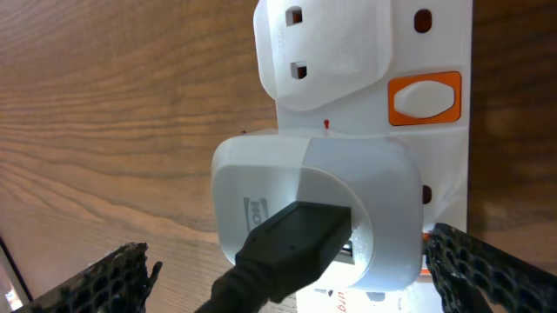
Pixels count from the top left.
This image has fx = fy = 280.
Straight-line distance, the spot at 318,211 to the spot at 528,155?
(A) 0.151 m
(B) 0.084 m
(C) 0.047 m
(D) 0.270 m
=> (B) 0.084 m
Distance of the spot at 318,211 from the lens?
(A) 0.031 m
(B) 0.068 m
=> (B) 0.068 m
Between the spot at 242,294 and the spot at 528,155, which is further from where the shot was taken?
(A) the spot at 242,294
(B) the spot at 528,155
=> (B) the spot at 528,155
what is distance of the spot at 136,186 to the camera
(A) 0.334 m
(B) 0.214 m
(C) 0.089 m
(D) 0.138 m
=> (B) 0.214 m
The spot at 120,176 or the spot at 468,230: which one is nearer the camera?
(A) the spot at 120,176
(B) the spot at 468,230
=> (B) the spot at 468,230
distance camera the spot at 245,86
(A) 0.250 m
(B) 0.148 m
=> (B) 0.148 m
